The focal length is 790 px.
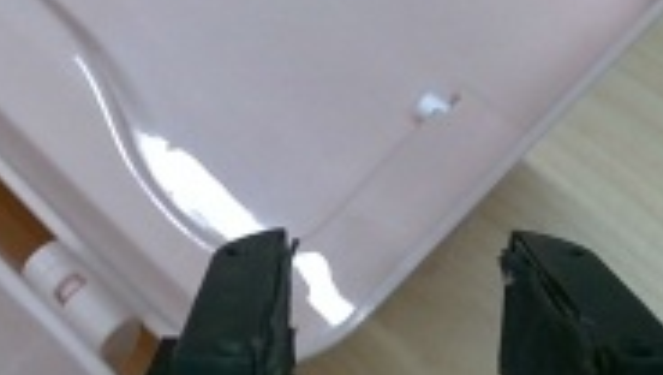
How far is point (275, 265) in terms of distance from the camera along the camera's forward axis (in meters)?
0.094

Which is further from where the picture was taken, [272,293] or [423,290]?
[423,290]

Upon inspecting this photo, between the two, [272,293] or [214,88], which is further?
[214,88]

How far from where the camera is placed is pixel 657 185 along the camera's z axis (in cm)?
26.4

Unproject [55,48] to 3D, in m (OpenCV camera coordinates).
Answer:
(-0.060, -0.030, 0.174)

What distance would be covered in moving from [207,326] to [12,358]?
0.663 feet

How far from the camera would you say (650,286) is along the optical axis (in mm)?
253

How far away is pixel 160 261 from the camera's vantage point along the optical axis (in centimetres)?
14.9

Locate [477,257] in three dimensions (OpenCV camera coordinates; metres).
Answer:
(0.048, 0.023, 0.258)

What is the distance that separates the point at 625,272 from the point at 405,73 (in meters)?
0.119

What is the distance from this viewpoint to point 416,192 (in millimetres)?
160

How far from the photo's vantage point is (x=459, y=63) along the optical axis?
0.184m

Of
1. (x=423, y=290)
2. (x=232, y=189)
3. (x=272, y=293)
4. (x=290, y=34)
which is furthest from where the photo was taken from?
(x=423, y=290)

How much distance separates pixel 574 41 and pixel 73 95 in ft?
0.369

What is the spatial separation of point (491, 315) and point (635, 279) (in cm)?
4.9

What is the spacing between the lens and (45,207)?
14.5 cm

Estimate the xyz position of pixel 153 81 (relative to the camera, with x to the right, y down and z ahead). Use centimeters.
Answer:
(-4.0, -2.4, 17.9)

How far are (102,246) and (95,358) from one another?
28 mm

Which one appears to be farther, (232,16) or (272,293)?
(232,16)

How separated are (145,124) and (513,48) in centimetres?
8.6

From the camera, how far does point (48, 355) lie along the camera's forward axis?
0.829 ft

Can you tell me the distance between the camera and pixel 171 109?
17.6 cm

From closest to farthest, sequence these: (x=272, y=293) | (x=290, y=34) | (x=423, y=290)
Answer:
(x=272, y=293) → (x=290, y=34) → (x=423, y=290)
